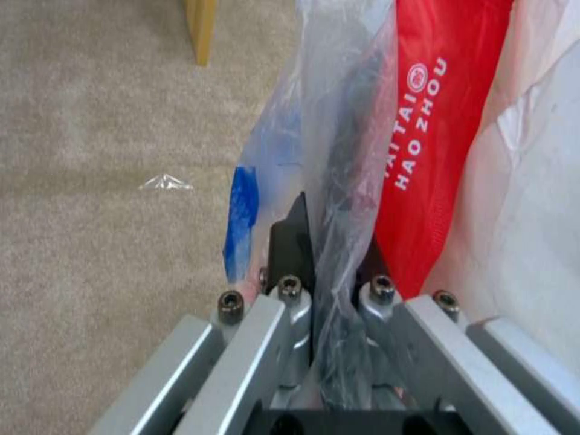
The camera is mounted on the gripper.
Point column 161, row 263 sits fifty-three centimetres from the camera.
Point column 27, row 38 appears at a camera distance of sixty-one centimetres.
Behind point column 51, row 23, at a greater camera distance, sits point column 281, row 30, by thirty-six centimetres.
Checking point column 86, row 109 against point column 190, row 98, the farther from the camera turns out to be point column 190, row 98.
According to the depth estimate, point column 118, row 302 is forty-eight centimetres from the camera.
